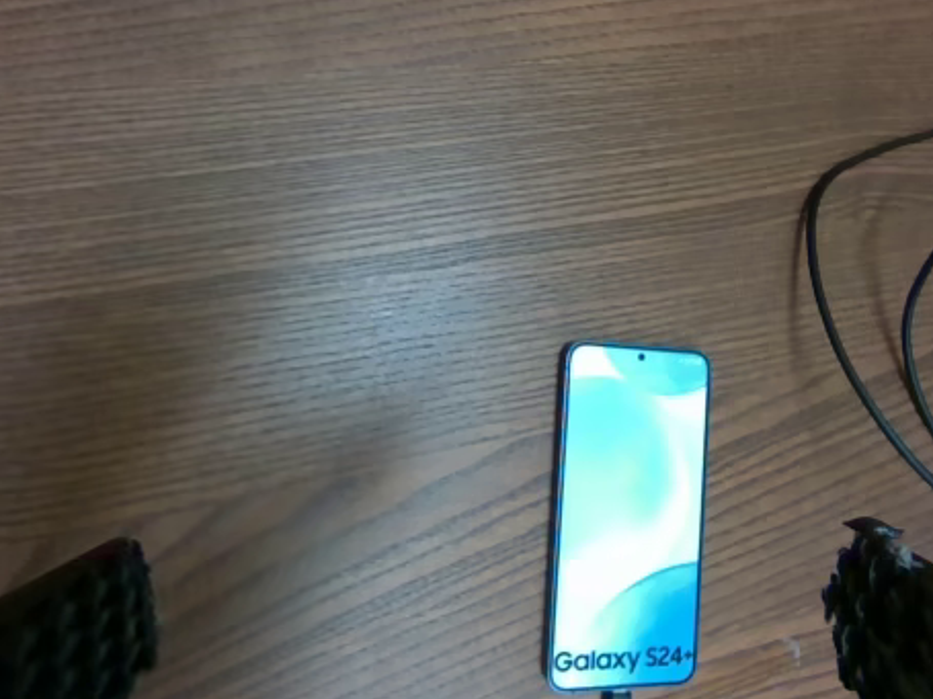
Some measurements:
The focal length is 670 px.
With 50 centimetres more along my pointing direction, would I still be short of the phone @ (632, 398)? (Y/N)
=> N
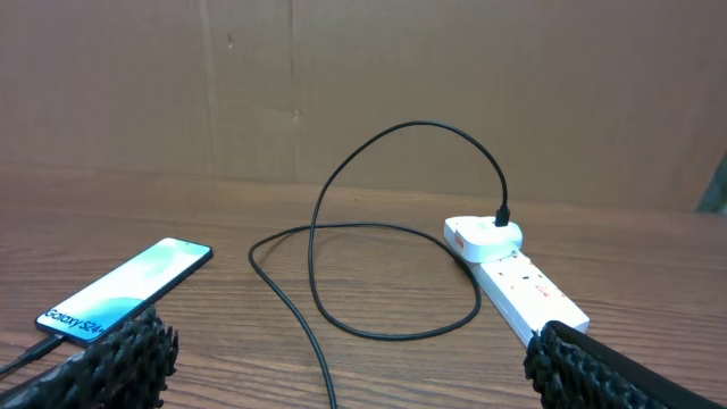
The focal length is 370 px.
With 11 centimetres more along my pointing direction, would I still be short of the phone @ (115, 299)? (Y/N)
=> Y
